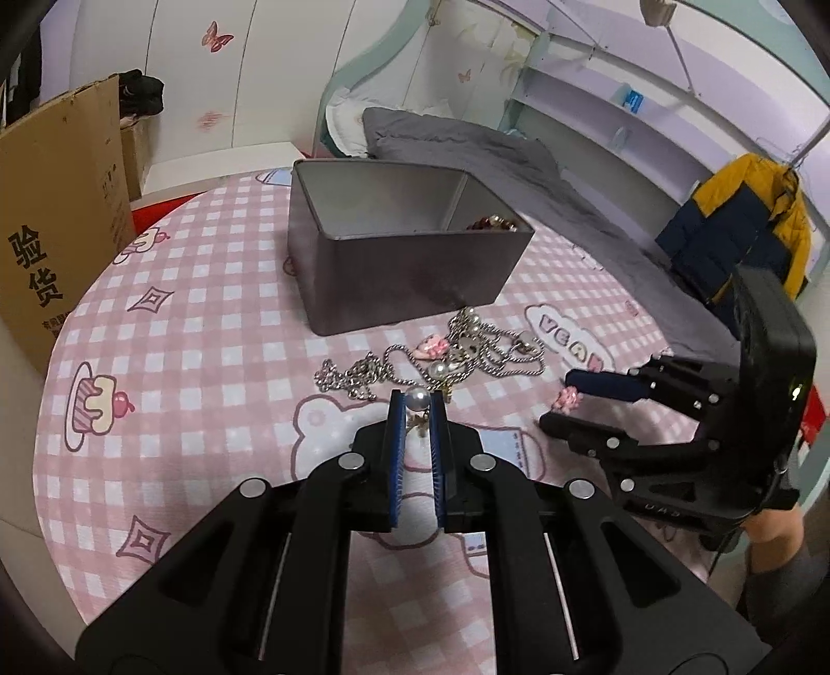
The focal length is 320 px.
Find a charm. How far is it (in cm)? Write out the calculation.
Position in the image: (430, 348)
Endpoints: (421, 359), (443, 337)
Span in pixels = √((443 − 421)² + (359 − 337)²) = 31 px
Real span ≈ 1.9 cm
Depth = focal length × real span ÷ span in pixels = 320 × 1.9 ÷ 31 = 19.6 cm
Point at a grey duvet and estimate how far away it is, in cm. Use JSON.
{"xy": [520, 170], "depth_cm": 120.5}
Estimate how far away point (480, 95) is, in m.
1.44
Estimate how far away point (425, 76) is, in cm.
122.0
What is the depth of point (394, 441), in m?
0.09
